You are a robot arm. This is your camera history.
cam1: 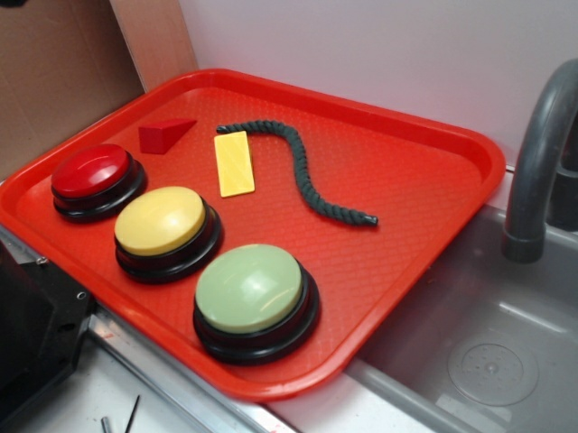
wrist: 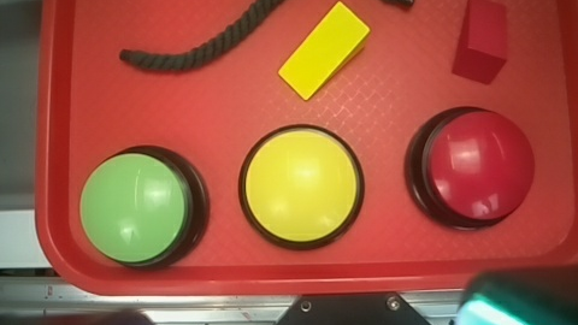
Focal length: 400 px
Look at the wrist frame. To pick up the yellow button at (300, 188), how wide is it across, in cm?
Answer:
7.7
